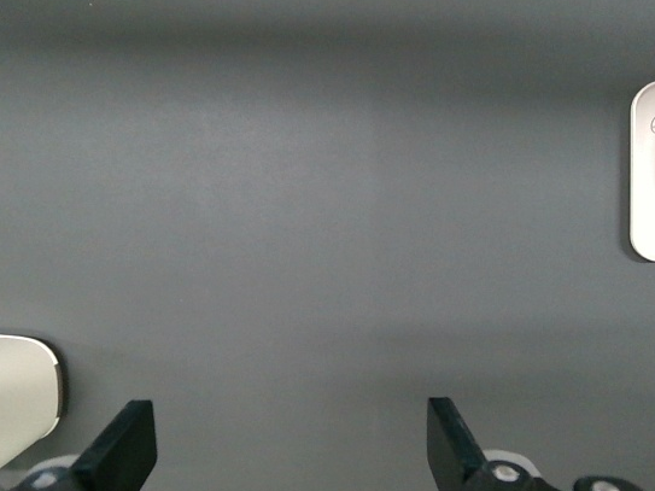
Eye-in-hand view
[INFO] estimated depth of the point at (206, 466) (centimeters): 61
[INFO] the point at (208, 402) depth estimate (centimeters): 60
[INFO] depth reading for the point at (550, 432) (centimeters): 60
[INFO] 3D distance between the point at (206, 466) and the point at (399, 344) (centimeters): 30
